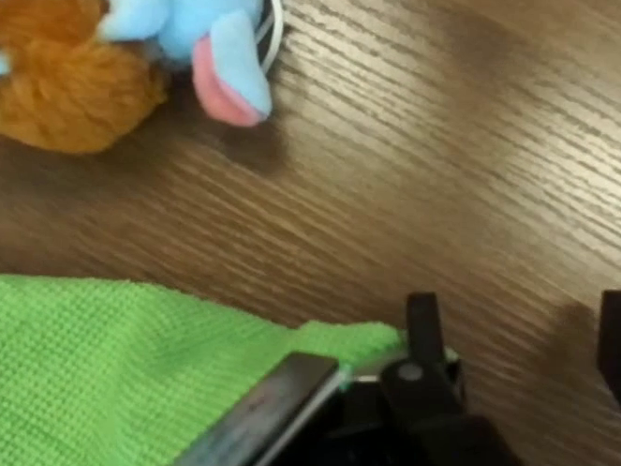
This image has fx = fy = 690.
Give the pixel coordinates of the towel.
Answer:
(1,412)
